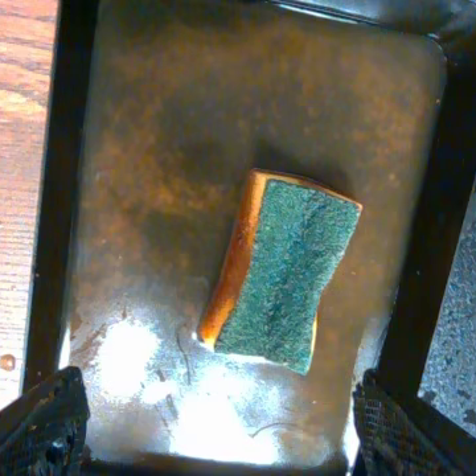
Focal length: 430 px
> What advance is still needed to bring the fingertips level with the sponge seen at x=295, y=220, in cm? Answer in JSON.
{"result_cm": 10.8}
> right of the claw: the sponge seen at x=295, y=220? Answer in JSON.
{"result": true}
